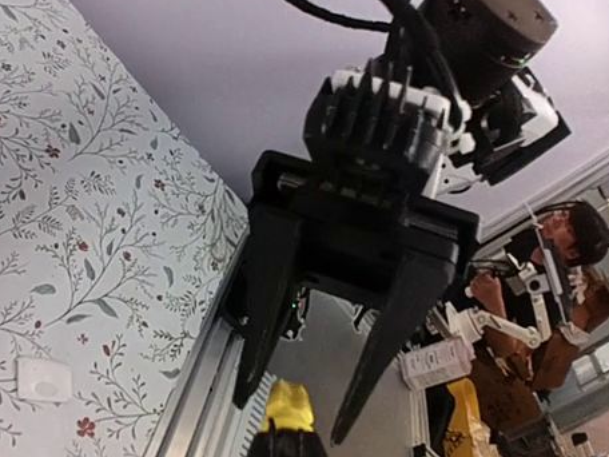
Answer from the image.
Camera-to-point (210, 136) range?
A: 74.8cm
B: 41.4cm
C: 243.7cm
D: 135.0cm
A: 74.8cm
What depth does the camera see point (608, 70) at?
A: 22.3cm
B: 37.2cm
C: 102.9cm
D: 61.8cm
D: 61.8cm
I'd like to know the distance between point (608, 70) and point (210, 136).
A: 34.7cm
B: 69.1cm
B: 69.1cm
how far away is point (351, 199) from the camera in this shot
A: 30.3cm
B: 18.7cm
B: 18.7cm
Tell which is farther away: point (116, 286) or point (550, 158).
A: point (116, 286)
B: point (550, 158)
B: point (550, 158)
